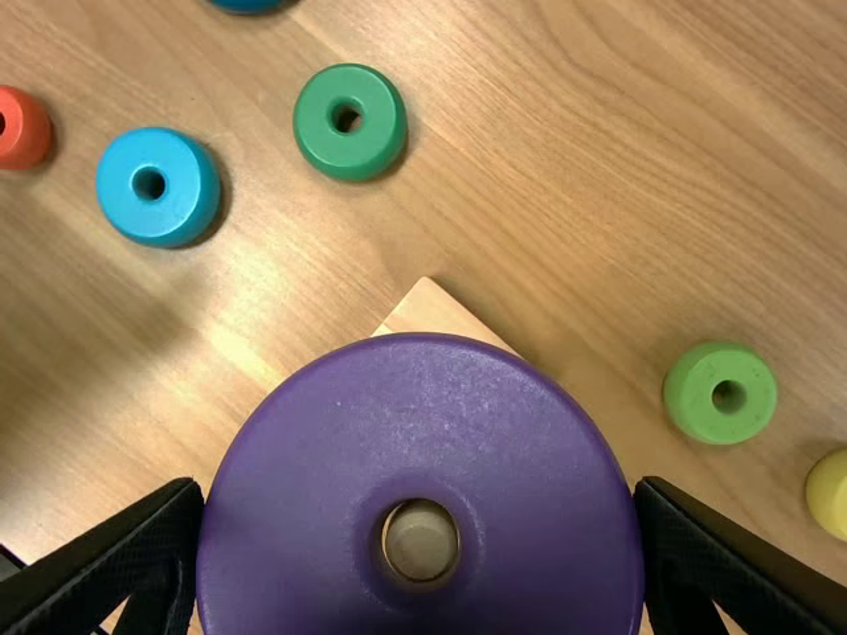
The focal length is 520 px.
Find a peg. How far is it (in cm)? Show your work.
Location: (420, 541)
Opposite edges: (381, 541), (458, 541)
Apparent size = 458 - 381 = 77 px
Real size ≈ 1.3 cm
Depth = focal length · real size / apparent size = 520 · 1.3 / 77 = 8.8 cm
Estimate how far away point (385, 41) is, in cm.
27.2
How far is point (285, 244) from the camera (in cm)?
28.1
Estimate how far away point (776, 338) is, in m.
0.273
